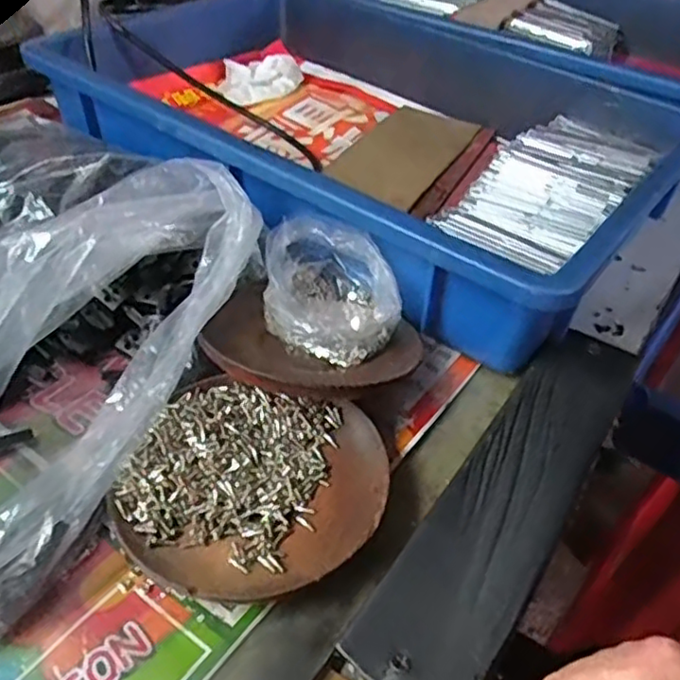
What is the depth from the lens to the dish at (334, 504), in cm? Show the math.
Edges: (140, 570), (388, 456)
True size across the line of sight ≈ 11.8 cm
Size in pixels = sqrt((388 - 140)^2 + (570 - 456)^2) = 273 px
Focal length ≈ 660 px
Distance from the camera = focal length * true size / size in pixels = 660 * 11.8 / 273 = 28.5 cm
